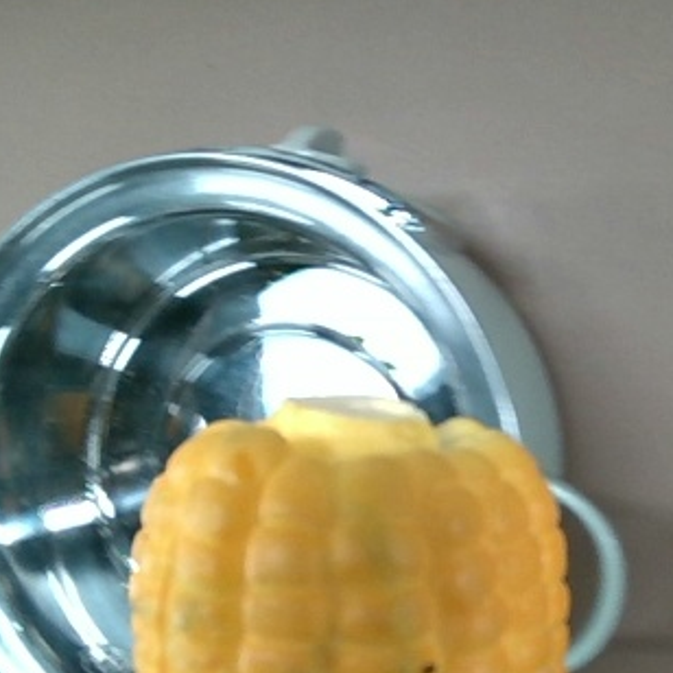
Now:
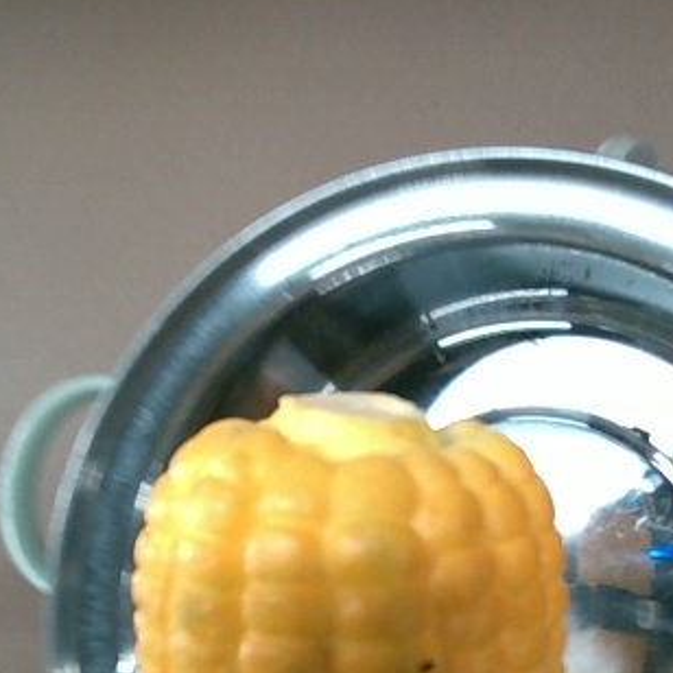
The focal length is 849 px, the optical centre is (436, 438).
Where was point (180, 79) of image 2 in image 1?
out of view
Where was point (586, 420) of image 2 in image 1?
[321, 331]
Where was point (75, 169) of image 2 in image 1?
out of view
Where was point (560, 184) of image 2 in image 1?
[243, 176]
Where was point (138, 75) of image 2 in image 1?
out of view
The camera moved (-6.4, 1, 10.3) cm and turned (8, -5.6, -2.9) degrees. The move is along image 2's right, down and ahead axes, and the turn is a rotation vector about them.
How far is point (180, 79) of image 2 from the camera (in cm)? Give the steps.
In image 1: out of view, so can't triangulate
Depth by eye ≈ 40.8 cm
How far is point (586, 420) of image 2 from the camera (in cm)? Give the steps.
In image 1: (321, 331)
Lens distortion: small
With the camera's turn undone = (321, 331) rotated by (-8, 5.6, 2.9) degrees = (408, 447)
Disparity in x = 408 - 586 = -178 px
Pixels from centre = 408 - 436 = -28 px
Depth = (focal length × move right - pixels from centre × move ahead) / disparity = (849 × (-6.4) - (-28) × 10.3) / (-178) = (-5433.6 - (-288.4)) / (-178) = -5145.2 / (-178) = 28.9 cm
